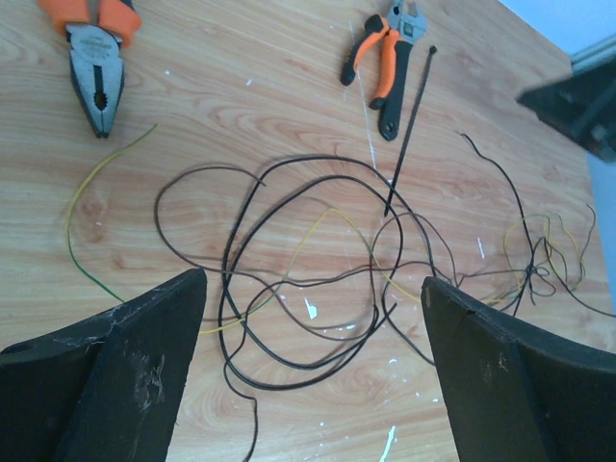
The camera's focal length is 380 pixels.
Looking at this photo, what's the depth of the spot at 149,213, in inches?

9.6 inches.

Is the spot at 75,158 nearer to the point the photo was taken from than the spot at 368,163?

Yes.

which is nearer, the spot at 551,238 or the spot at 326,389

The spot at 326,389.

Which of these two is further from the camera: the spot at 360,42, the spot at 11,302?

The spot at 360,42.

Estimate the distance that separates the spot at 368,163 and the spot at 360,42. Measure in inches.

4.7 inches.

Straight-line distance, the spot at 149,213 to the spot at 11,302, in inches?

3.4 inches.

